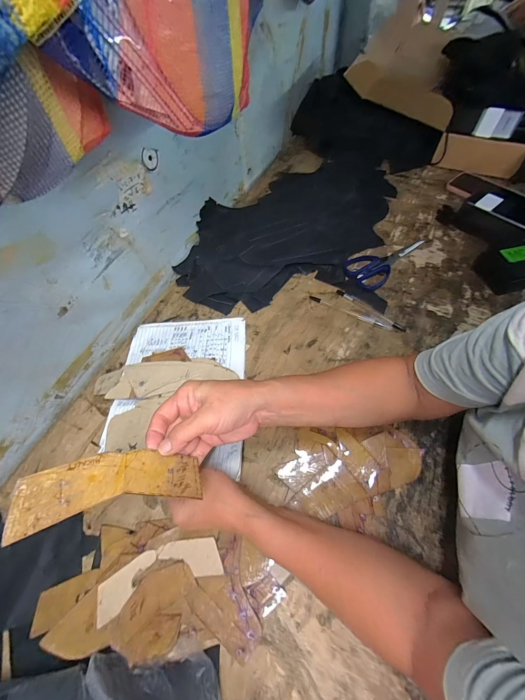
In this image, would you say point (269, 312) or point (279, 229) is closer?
point (269, 312)

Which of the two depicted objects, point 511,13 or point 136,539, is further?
point 511,13

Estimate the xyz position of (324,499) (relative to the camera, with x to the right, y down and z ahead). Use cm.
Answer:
(7.7, 18.8, 34.6)

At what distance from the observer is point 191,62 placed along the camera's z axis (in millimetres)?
260

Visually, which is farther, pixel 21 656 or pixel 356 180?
pixel 356 180

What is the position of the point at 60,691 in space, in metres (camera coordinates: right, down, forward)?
(-0.184, 0.311, 0.251)

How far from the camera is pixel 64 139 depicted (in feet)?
0.767

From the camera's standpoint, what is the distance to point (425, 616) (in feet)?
0.780

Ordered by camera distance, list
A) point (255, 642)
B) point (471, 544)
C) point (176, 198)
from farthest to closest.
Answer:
point (176, 198) > point (255, 642) > point (471, 544)

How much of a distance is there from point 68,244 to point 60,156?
0.536 ft

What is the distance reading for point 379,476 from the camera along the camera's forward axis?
1.151 feet

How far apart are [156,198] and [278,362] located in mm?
352

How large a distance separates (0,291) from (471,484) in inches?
21.83

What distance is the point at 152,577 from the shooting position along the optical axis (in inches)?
12.10

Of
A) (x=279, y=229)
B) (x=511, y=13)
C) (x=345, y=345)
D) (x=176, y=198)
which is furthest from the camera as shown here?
(x=511, y=13)

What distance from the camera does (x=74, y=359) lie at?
44.0 cm

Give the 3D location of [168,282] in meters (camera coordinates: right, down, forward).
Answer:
(-0.195, -0.140, 0.568)

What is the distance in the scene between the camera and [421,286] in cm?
51.2

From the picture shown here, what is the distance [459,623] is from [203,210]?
699 millimetres

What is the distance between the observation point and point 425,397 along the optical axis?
311 millimetres

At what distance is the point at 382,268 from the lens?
20.93 inches

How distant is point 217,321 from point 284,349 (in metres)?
0.132

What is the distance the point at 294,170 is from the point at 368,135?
0.194 metres
